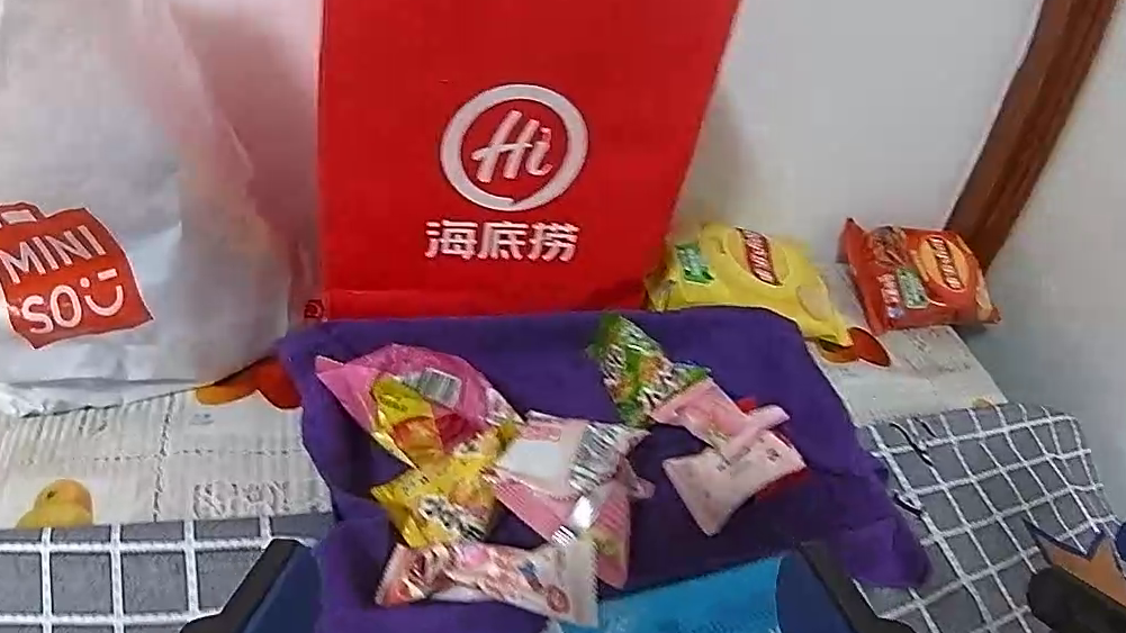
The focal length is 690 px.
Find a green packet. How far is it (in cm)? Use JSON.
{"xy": [638, 373], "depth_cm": 43.4}
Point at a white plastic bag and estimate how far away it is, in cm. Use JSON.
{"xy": [44, 171], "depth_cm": 25.4}
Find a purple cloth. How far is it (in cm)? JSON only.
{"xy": [532, 359], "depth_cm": 47.1}
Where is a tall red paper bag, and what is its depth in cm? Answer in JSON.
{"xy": [513, 90], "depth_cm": 35.9}
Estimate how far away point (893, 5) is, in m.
0.494
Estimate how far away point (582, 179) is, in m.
0.411
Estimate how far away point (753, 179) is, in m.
0.592
